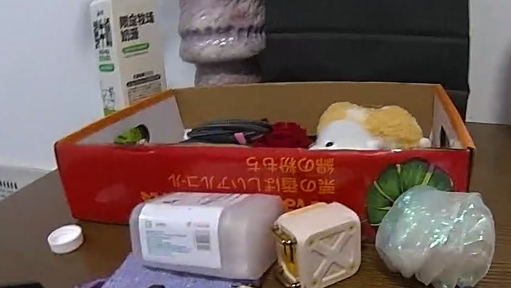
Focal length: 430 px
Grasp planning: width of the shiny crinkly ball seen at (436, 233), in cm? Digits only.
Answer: 6.6
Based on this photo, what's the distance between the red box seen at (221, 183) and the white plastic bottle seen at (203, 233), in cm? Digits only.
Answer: 6.6
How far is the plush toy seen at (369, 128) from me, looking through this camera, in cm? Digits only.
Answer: 39.9
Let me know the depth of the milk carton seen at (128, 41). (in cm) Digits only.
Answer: 50.1
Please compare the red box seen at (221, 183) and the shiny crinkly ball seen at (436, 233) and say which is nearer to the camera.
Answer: shiny crinkly ball
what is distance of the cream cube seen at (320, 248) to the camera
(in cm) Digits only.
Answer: 24.6
